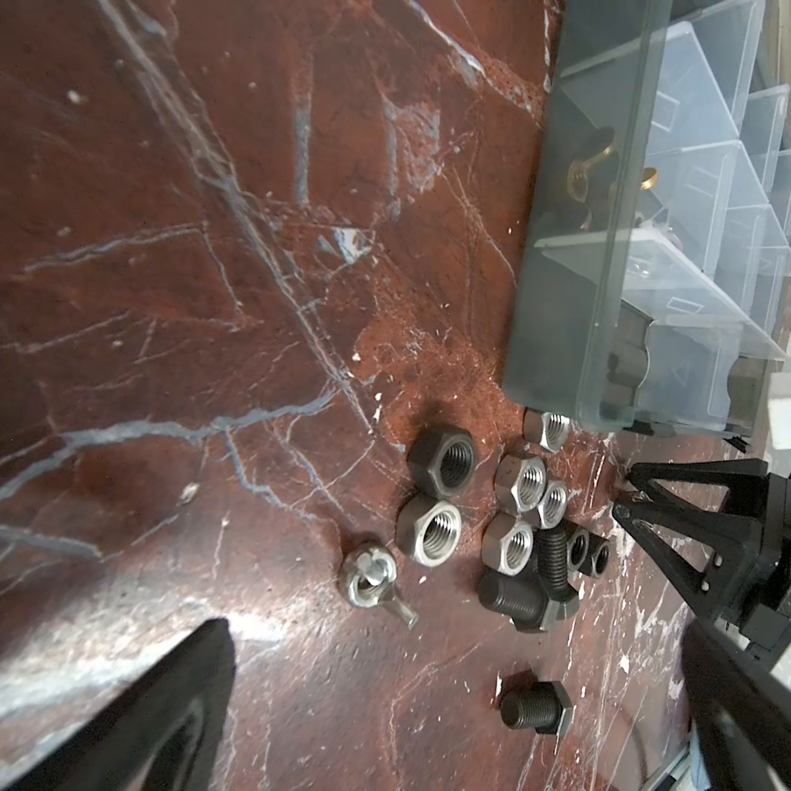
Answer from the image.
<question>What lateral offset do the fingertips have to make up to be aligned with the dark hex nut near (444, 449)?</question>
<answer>5mm to the left</answer>
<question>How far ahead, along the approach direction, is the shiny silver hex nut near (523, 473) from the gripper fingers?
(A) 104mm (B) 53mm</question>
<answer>A</answer>
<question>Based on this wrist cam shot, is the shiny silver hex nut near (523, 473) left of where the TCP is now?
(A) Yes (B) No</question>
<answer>B</answer>
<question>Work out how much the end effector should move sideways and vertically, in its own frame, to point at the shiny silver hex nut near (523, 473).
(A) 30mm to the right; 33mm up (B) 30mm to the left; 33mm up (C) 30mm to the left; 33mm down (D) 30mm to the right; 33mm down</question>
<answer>D</answer>
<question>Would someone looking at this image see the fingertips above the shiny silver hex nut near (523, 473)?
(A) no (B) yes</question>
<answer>A</answer>
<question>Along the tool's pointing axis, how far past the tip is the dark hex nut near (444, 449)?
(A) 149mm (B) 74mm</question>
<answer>B</answer>
